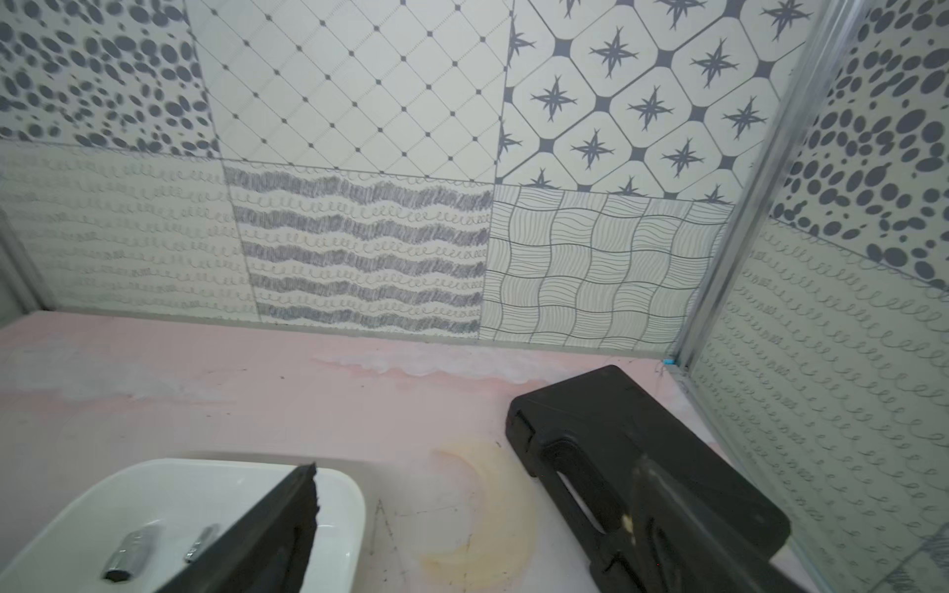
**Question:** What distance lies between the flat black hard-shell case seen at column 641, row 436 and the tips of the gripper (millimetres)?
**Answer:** 371 mm

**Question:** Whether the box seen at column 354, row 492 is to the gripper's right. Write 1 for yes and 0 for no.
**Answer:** 0

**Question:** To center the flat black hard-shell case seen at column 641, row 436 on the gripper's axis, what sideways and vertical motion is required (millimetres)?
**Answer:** 200 mm to the right / 226 mm down

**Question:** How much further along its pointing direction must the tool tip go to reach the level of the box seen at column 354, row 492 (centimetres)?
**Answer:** 13.3 cm

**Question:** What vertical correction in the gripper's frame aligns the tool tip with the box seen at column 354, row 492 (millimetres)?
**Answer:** 204 mm down

